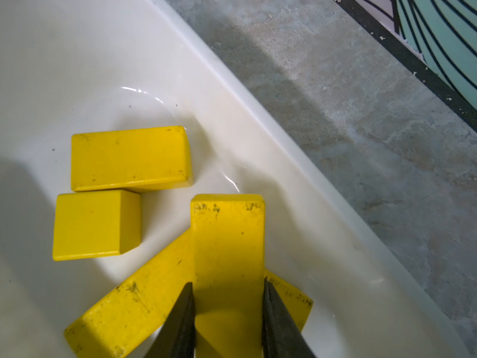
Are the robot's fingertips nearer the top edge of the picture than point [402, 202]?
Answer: no
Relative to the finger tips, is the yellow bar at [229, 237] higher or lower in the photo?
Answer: higher
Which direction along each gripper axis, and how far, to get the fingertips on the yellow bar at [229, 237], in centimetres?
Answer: 0.1 to the right, 3.2 up, 0.0 back
